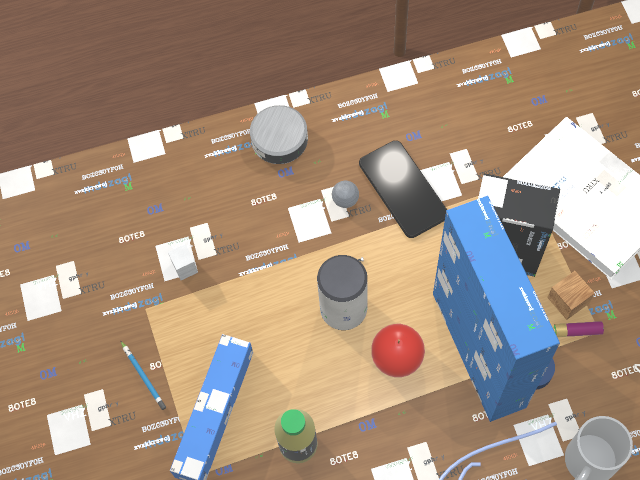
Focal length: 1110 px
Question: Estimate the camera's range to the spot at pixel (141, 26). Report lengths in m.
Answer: 2.65 meters

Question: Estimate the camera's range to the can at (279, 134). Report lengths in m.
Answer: 1.64 meters

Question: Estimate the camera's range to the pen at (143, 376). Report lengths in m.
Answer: 1.53 meters

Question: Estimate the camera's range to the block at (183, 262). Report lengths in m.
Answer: 1.55 meters

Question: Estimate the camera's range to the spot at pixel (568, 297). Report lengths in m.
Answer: 1.51 meters

